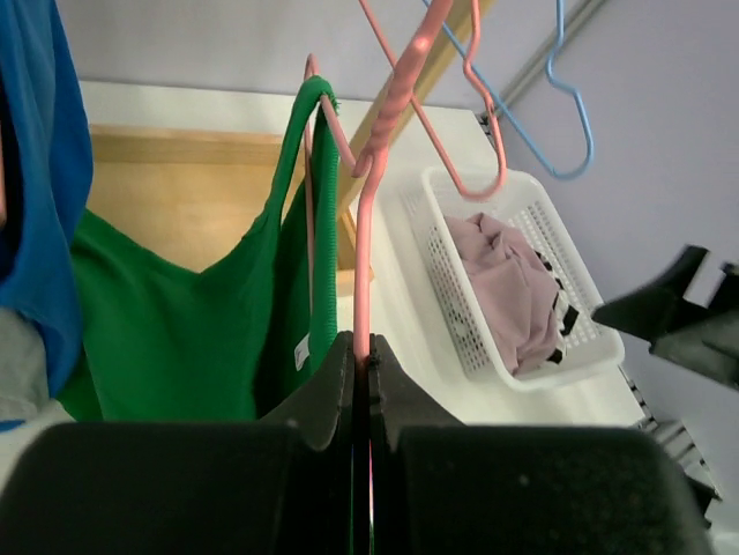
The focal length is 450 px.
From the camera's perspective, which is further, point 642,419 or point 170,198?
point 642,419

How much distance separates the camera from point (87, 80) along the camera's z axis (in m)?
0.594

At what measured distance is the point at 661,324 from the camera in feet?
1.395

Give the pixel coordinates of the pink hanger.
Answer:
[363, 266]

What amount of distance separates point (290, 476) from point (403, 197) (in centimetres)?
75.0

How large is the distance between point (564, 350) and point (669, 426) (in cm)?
28.8

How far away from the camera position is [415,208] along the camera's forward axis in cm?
76.6

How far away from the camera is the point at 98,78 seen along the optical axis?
0.600 m

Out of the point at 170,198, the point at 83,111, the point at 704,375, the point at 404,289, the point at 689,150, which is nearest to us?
the point at 704,375

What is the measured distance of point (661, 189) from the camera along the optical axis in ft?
2.565

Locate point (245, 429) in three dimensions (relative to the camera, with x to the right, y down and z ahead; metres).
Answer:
(-0.010, 0.011, 0.034)

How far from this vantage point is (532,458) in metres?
0.033

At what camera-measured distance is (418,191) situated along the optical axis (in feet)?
2.596

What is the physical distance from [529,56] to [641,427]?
75.0 centimetres

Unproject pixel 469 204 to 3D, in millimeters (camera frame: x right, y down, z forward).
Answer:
(168, -132, 769)

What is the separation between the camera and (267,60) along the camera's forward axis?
0.679m

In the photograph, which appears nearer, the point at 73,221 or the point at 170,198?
the point at 73,221

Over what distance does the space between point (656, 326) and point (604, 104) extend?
0.582m
